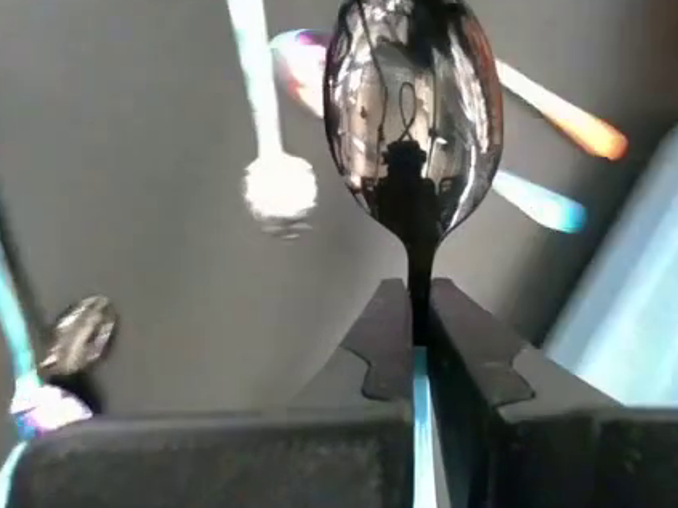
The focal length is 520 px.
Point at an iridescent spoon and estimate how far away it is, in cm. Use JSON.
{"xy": [279, 186], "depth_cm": 31.3}
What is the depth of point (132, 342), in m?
0.322
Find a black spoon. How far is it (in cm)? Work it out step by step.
Pixel: (412, 80)
Edge pixels: (332, 154), (500, 154)
Size in pixels = 500 - 332 = 168 px
True size: about 3.1 cm
Depth = focal length * true size / size in pixels = 520 * 3.1 / 168 = 9.6 cm
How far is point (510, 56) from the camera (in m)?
0.316
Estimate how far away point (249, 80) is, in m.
0.312
